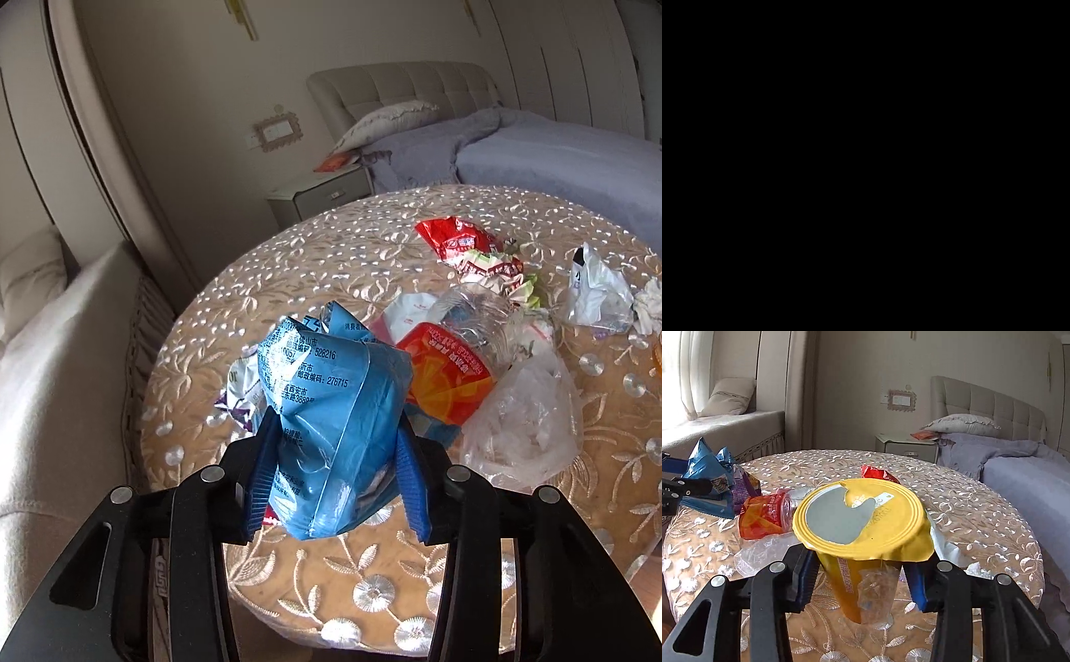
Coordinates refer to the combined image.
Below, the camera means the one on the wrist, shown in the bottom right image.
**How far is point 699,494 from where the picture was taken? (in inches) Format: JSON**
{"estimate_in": 6.4}

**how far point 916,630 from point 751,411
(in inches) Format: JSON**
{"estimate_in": 63.1}

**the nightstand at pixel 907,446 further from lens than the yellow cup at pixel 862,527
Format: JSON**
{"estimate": true}

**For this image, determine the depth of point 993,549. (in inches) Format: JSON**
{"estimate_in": 10.8}

